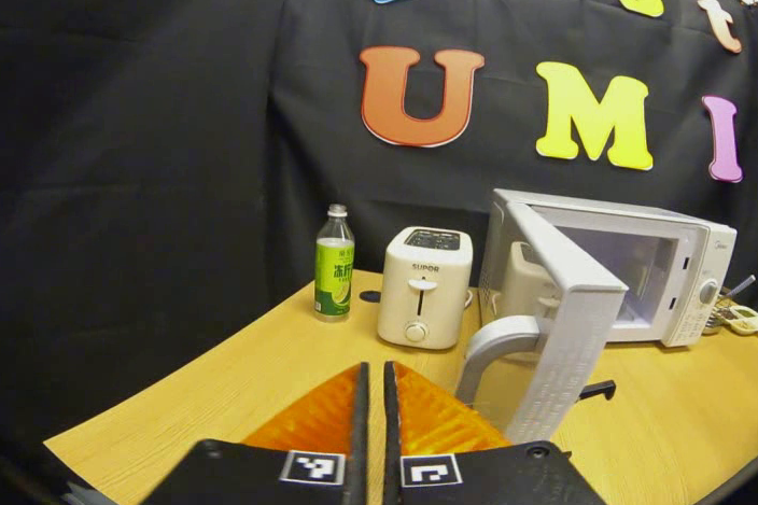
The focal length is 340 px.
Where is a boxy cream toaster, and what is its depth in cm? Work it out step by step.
Location: (425, 275)
Opposite edges: (384, 282), (466, 292)
Span in the image = sqrt((466 - 384)**2 + (292 - 282)**2) = 83 px
Physical span ~ 11.1 cm
Distance from the camera = focal length * physical span / span in the image = 340 * 11.1 / 83 = 45.5 cm
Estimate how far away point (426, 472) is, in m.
0.059
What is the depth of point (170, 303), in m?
0.630
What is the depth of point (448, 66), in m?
0.771
